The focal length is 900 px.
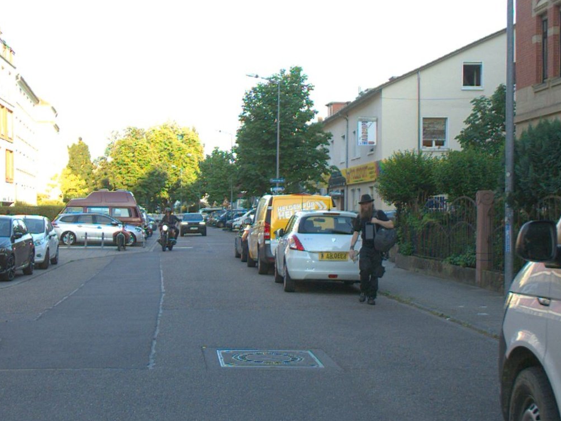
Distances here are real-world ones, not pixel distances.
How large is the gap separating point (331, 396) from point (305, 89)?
46.8 m

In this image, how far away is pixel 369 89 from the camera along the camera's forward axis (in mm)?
57587

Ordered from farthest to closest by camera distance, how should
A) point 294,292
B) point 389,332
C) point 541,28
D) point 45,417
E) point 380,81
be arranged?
point 380,81
point 541,28
point 294,292
point 389,332
point 45,417

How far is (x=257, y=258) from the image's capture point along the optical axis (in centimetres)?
2432

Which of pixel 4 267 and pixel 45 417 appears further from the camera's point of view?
pixel 4 267

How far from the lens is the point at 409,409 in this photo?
697 centimetres

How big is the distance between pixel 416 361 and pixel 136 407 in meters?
3.38

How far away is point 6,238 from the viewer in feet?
67.1

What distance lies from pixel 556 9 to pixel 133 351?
2344 cm

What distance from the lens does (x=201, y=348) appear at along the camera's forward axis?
368 inches

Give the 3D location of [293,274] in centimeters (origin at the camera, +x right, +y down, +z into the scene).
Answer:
(23, 111, 1654)

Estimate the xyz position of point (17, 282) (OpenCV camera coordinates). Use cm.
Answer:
(-587, 154, 1968)

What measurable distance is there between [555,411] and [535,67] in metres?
27.2

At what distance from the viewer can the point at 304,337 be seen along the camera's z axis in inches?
407

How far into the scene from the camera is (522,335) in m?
5.05

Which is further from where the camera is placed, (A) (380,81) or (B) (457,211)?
(A) (380,81)

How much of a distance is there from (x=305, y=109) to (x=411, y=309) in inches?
1536

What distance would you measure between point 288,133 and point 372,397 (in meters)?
44.4

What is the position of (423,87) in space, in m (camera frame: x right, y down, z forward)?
(7.79, -6.44, 50.10)

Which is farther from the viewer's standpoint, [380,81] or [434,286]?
[380,81]

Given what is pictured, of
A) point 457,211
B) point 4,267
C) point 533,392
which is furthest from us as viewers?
point 457,211

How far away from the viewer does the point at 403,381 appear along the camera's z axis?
809 cm

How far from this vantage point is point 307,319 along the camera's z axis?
40.0 feet
